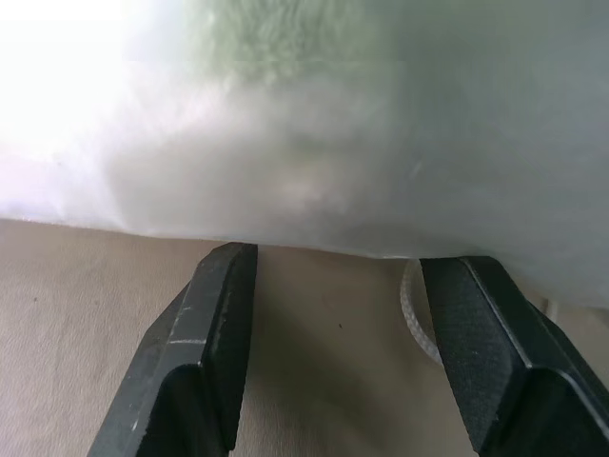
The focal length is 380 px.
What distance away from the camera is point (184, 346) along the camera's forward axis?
0.061 metres

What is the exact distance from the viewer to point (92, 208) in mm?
82

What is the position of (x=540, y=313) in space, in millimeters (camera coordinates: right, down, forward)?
(41, 14, 66)

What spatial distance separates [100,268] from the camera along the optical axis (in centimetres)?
9.4

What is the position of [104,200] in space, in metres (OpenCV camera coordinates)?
(-0.042, -0.006, 0.078)

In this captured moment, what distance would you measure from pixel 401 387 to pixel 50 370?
0.271 feet

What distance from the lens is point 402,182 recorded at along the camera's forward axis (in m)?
0.063

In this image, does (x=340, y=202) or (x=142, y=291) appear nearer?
(x=340, y=202)

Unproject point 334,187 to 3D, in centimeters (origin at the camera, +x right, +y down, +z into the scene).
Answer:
(0.5, -0.7, 6.3)

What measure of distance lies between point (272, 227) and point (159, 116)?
28 mm

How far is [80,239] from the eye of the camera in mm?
96

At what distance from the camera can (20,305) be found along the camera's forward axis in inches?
3.51

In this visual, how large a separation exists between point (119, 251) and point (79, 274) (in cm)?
1.1

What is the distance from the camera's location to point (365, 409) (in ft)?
0.298

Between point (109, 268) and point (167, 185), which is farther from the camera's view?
point (109, 268)

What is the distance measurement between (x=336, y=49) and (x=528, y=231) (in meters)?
0.049

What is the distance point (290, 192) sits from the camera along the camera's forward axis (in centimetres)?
6.5

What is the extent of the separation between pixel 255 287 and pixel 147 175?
4.3 centimetres

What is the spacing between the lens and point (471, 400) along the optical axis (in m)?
0.070

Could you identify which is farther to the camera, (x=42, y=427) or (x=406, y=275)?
(x=406, y=275)
